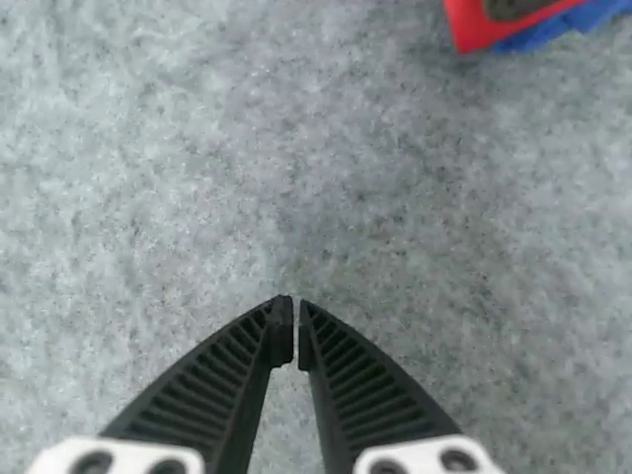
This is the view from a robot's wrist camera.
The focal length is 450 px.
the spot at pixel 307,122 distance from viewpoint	0.133 m
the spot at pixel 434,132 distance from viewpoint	0.123 m
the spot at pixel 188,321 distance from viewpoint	0.141 m
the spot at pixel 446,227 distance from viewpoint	0.122 m
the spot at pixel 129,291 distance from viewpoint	0.146 m
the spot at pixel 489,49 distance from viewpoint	0.120 m
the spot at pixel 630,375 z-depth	0.111 m
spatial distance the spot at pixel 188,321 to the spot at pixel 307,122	0.071 m
